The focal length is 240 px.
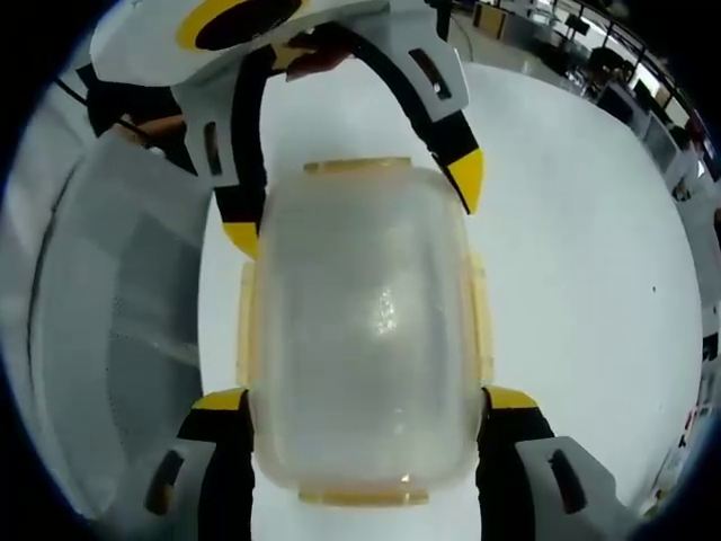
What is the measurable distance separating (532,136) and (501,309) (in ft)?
0.841

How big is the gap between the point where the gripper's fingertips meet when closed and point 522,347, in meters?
0.120

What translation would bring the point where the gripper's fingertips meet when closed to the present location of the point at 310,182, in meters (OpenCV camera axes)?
(-0.043, -0.112, 0.005)

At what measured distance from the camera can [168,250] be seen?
18.8cm

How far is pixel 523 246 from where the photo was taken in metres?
0.180

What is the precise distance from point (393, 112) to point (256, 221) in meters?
0.226

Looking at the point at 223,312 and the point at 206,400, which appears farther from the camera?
the point at 223,312

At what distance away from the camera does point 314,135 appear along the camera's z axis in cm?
23.3

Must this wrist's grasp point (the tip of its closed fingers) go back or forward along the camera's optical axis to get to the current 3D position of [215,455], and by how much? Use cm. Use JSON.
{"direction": "back", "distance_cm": 8.3}

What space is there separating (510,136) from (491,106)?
72mm

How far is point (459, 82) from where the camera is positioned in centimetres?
6.9

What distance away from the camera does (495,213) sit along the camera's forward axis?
19.1cm

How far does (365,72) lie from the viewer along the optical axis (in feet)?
0.915

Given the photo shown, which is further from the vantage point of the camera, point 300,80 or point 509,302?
point 300,80

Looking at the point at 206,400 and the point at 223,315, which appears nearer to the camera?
the point at 206,400

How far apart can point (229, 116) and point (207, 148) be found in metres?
0.023

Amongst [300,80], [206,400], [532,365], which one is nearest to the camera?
[206,400]

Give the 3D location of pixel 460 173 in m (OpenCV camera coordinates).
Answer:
(0.049, -0.053, 0.107)

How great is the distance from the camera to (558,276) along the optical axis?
17.0 centimetres

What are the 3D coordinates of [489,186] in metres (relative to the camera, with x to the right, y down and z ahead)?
(0.124, -0.089, 0.200)

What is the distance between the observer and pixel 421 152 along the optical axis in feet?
0.703

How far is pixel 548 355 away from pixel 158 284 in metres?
0.378

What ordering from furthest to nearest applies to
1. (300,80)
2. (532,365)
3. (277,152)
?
(300,80) > (277,152) > (532,365)

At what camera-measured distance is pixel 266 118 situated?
0.835 feet

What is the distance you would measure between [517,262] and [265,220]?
19.8 centimetres

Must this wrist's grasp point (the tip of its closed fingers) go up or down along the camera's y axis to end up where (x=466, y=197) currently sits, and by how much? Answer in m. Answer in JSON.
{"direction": "up", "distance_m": 0.099}

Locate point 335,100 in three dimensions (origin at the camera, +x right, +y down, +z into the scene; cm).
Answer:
(-3.8, -23.5, 25.4)
